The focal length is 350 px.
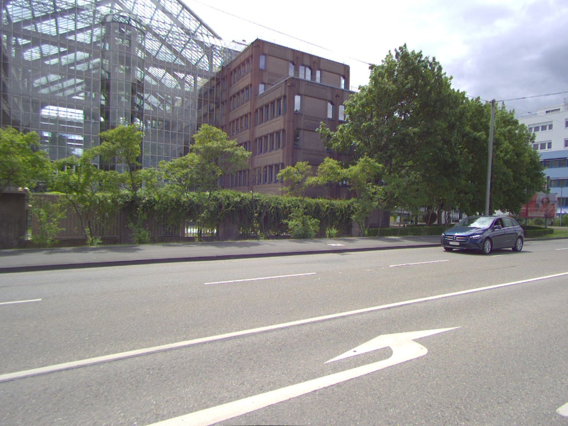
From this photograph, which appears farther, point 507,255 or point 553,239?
point 553,239

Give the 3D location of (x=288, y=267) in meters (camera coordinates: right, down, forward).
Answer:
(0.13, 1.42, 9.57)

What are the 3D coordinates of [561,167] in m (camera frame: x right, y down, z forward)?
(53.28, -8.40, 69.92)

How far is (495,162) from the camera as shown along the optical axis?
28.0 metres

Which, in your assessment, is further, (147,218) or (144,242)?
(147,218)

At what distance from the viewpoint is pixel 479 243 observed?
49.1ft

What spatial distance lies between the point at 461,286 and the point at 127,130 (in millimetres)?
11752

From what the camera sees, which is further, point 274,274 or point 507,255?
point 507,255

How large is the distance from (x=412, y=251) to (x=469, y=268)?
446 centimetres

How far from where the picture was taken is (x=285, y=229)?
18.6 m

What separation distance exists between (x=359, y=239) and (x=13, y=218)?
14585mm

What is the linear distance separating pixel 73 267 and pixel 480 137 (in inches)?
1154

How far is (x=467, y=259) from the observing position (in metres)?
12.1

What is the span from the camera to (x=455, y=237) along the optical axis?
1556cm

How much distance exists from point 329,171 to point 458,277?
11107mm

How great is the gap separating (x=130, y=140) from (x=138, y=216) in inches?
112

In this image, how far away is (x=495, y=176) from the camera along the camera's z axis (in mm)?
27355

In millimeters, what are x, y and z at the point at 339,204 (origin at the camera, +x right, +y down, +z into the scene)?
(3469, -532, 22068)

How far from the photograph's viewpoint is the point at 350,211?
22493 mm

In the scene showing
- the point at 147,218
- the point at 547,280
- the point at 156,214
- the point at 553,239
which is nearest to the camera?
the point at 547,280

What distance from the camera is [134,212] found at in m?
15.4

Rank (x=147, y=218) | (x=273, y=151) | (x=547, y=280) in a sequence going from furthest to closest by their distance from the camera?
(x=273, y=151), (x=147, y=218), (x=547, y=280)

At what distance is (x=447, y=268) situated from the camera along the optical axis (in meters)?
10.0
